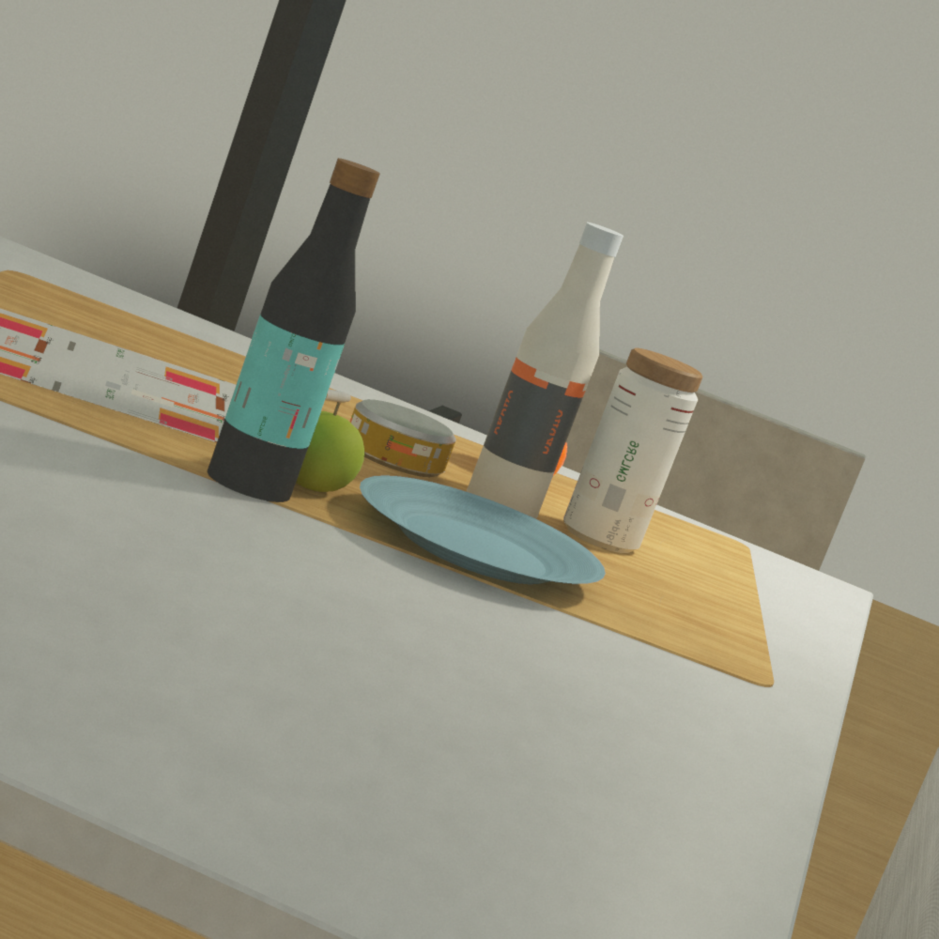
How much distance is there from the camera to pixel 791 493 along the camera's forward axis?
4.830m

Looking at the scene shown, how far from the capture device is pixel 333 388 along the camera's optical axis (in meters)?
1.822

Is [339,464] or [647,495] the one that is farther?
[647,495]

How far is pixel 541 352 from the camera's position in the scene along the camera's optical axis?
1.560m

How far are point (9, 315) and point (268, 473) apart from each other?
37.5 cm

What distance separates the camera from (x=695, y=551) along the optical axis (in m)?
1.696

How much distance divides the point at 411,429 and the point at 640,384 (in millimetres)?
182

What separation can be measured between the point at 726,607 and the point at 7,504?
1.962 feet

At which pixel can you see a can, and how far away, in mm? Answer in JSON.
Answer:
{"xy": [403, 438], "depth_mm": 1585}

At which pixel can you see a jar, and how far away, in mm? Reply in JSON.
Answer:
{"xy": [633, 451], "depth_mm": 1566}

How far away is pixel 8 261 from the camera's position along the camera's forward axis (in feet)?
6.068

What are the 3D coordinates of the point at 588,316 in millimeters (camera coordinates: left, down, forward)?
(-91, -117, 1562)

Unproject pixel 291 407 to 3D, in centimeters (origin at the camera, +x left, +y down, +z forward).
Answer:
(11.9, -4.1, 136.0)

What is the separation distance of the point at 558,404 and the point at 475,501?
0.357 feet

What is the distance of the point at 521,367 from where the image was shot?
61.87 inches

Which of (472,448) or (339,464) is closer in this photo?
(339,464)

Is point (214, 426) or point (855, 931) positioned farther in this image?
point (855, 931)

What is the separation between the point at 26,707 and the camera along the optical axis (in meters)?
0.914

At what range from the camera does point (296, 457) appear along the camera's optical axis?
4.524 ft
